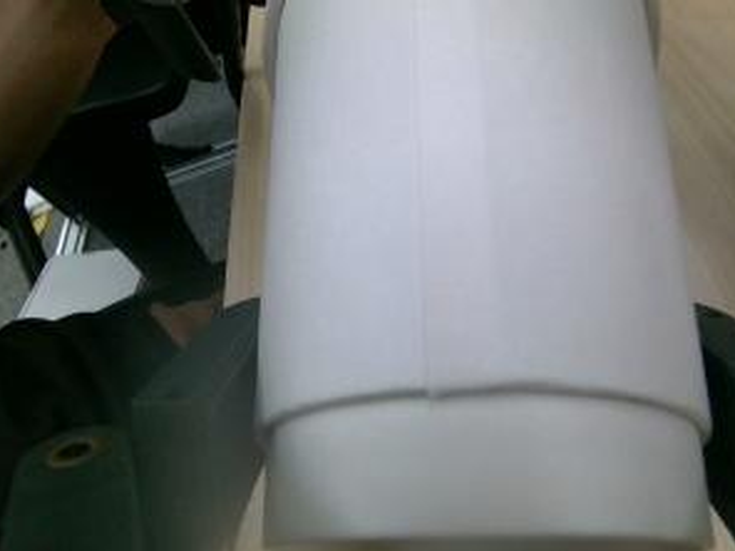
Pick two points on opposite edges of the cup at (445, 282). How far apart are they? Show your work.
True size ~ 5.3 cm
Edges: (264, 282), (686, 282)
Apparent size = 686 - 264 = 422 px
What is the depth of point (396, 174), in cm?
6.1
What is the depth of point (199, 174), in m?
1.27
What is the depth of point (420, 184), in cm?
6.0
